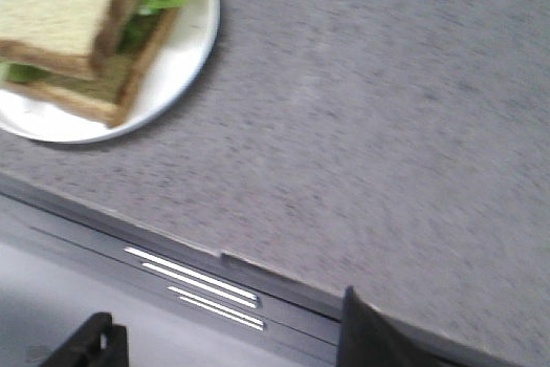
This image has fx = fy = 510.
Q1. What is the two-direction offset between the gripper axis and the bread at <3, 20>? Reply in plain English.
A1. Needs 0.133 metres to the left and 0.065 metres up to point at the bread at <3, 20>.

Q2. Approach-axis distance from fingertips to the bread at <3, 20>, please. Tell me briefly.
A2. 0.228 metres from the fingertips.

